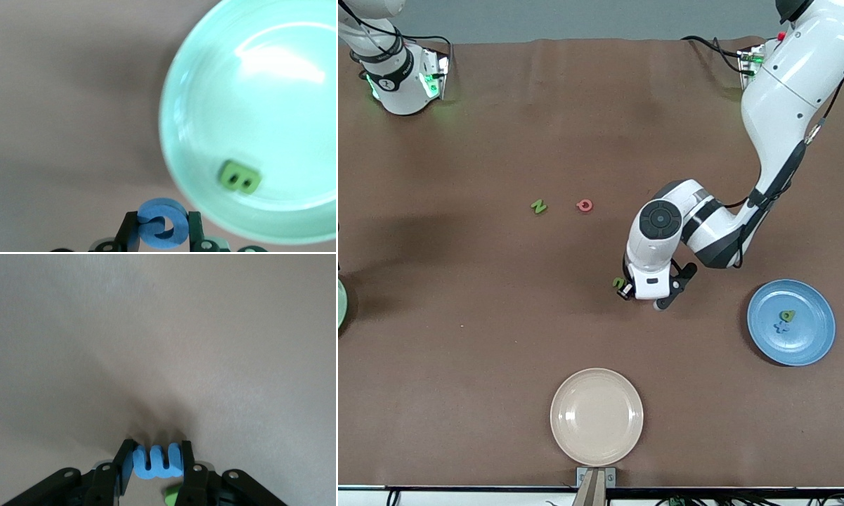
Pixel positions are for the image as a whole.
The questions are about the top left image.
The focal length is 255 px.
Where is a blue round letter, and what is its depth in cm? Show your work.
Position in the image: (161, 223)
Opposite edges: (163, 198), (163, 248)
Span in pixels = 248 - 198 = 50 px
Physical span: about 3.1 cm
Distance from the camera = focal length * physical span / span in pixels = 255 * 3.1 / 50 = 15.8 cm
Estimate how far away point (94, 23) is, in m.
0.19
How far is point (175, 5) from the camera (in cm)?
18.1
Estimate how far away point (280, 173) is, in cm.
20.7
